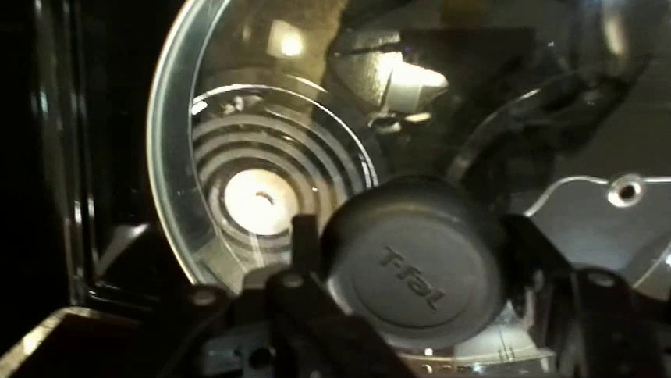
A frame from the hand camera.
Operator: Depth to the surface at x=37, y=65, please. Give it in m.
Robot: About 0.372 meters.
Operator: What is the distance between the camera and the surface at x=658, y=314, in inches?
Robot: About 4.9 inches.
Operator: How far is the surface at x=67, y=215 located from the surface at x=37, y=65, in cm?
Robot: About 11.7 centimeters.
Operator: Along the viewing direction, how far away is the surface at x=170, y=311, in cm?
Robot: About 11.0 centimeters.
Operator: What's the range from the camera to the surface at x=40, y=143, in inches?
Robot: About 15.5 inches.
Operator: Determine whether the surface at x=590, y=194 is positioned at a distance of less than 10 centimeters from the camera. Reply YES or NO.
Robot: NO.
